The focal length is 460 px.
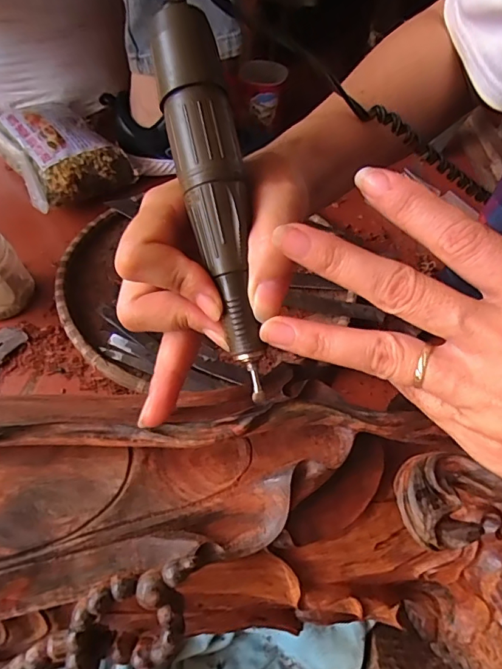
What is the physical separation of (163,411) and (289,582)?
10.1 centimetres

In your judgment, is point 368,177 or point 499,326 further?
point 368,177

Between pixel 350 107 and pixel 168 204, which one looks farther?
pixel 350 107

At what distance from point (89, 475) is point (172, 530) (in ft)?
0.142

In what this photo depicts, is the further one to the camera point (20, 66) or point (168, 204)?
point (20, 66)

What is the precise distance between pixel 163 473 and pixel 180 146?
0.141 metres

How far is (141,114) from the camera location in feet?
1.966

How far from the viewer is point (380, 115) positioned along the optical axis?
276 mm

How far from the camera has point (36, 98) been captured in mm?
722

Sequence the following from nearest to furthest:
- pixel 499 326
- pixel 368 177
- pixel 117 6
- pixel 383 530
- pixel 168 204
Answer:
pixel 499 326 < pixel 368 177 < pixel 168 204 < pixel 383 530 < pixel 117 6

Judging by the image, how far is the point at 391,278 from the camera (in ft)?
0.545

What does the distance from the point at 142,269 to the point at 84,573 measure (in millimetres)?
125

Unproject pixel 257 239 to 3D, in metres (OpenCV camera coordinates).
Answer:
(0.003, -0.038, 0.182)

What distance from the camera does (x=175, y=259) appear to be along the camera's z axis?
0.599ft

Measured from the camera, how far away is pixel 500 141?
663 millimetres

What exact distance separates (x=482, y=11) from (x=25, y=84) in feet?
2.234

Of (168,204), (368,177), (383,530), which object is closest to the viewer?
(368,177)

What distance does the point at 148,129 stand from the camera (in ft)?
1.988

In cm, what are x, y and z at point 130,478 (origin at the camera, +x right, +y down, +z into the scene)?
(-5.3, 6.3, 20.5)

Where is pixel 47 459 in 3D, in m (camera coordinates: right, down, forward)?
(-0.089, 0.054, 0.205)

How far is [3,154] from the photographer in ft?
2.137

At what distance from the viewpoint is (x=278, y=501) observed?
0.205 m

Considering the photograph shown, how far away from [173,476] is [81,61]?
0.735 metres
